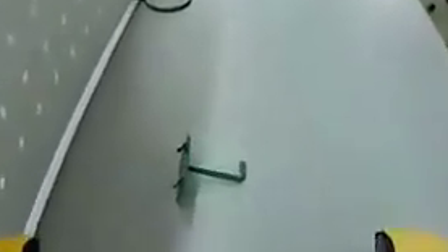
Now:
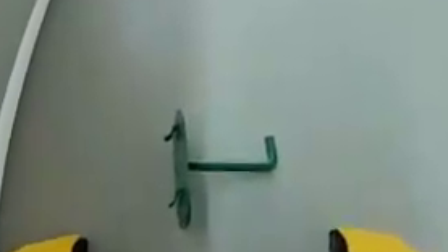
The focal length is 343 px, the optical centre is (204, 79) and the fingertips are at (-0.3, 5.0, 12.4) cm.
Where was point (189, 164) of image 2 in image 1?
[189, 167]
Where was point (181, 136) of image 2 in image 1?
[187, 150]
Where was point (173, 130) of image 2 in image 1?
[183, 145]
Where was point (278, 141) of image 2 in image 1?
[249, 165]
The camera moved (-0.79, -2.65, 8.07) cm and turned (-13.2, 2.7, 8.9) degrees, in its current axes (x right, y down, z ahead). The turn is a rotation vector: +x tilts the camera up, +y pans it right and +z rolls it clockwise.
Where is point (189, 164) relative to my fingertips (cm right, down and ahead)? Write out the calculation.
Same point in image 1: (189, 167)
Lens distortion: small
Without the rotation = (189, 167) rotated by (13.2, -2.7, -8.9) degrees = (181, 89)
Parallax in y = 89 − 164 = -75 px
Pixels from centre = 89 − 79 = 10 px
Depth = (focal length × move down − pixels from centre × move ahead) ÷ parallax = (343 × (-2.65) − 10 × 8.07) ÷ (-75) = (-908.95 − 80.7) ÷ (-75) = -989.65 ÷ (-75) = 13.2 cm
Right of the camera = (x − centre x) × depth ÷ focal length = (189 − 204) × 13.2 ÷ 343 = -0.6 cm
Down from the camera = (y − centre y) × depth ÷ focal length = (164 − 79) × 13.2 ÷ 343 = 3.3 cm
Offset = (right, down, depth) − fingertips = (-0.6, 3.3, 13.2) − (-0.3, 5.0, 12.4) = (-0.3, -1.7, 0.8) cm
Is that point where the fingertips would close? maybe
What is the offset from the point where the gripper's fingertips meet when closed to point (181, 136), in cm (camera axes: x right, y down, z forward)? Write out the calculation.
Same point in image 1: (187, 150)
Lens distortion: small
Without the rotation = (187, 150) rotated by (13.2, -2.7, -8.9) degrees = (176, 73)
Parallax in y = 73 − 136 = -63 px
Pixels from centre = 73 − 79 = -6 px
Depth = (focal length × move down − pixels from centre × move ahead) ÷ parallax = (343 × (-2.65) − (-6) × 8.07) ÷ (-63) = (-908.95 − (-48.42)) ÷ (-63) = -860.53 ÷ (-63) = 13.7 cm
Right of the camera = (x − centre x) × depth ÷ focal length = (181 − 204) × 13.7 ÷ 343 = -0.9 cm
Down from the camera = (y − centre y) × depth ÷ focal length = (136 − 79) × 13.7 ÷ 343 = 2.3 cm
Offset = (right, down, depth) − fingertips = (-0.9, 2.3, 13.7) − (-0.3, 5.0, 12.4) = (-0.6, -2.7, 1.3) cm
Is that point where the fingertips would close? no
